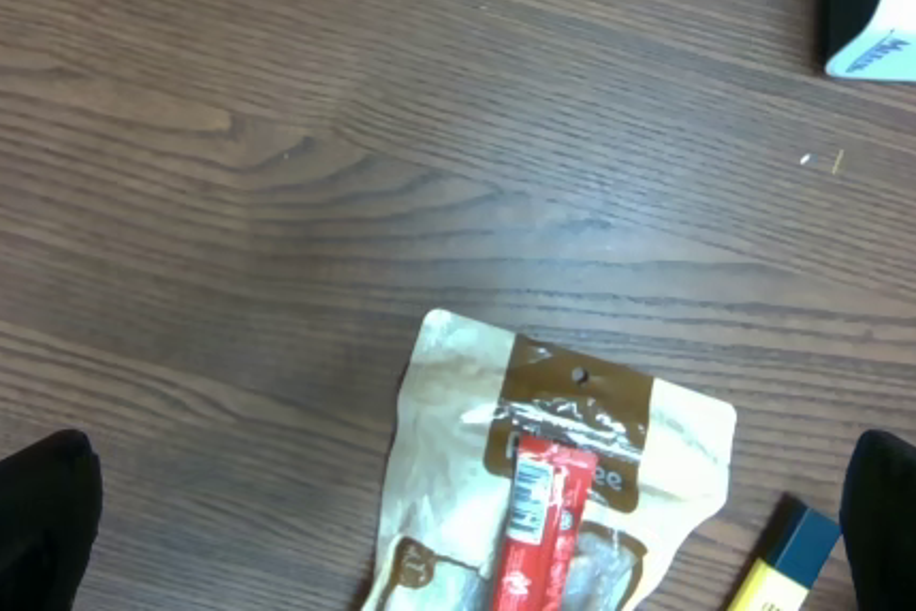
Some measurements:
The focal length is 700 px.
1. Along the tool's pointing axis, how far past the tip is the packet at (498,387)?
About 18.8 cm
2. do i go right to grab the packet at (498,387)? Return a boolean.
True
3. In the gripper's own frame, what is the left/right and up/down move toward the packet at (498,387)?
Right by 1.8 cm, then down by 13.8 cm
